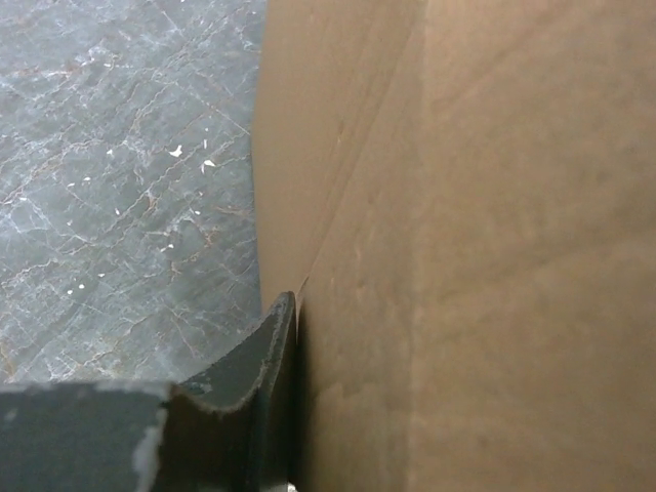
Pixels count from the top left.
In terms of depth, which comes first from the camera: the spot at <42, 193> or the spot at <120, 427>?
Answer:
the spot at <120, 427>
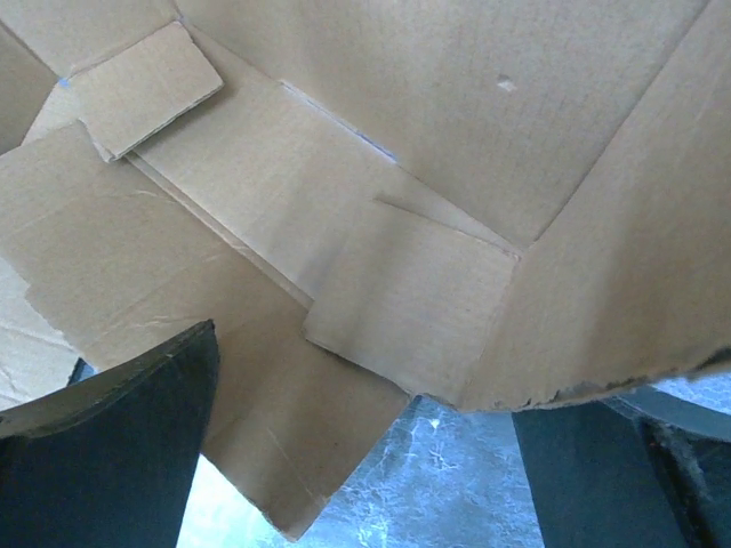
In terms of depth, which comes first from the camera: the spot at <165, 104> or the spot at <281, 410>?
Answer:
the spot at <281, 410>
